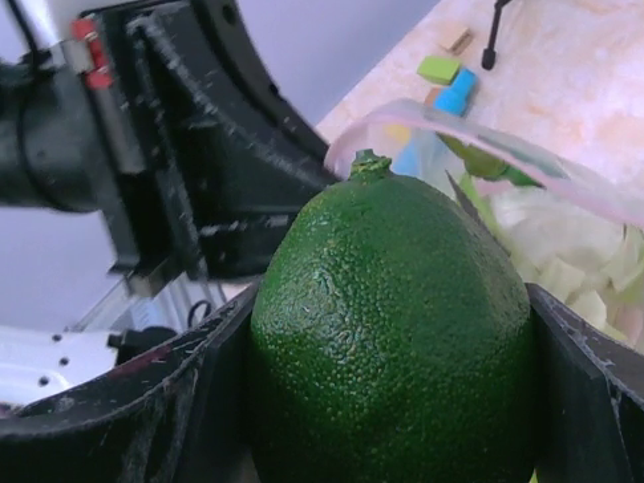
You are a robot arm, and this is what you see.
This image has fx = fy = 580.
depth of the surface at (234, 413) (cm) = 11
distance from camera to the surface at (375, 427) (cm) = 9
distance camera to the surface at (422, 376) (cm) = 9
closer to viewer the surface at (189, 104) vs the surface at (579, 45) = surface at (189, 104)
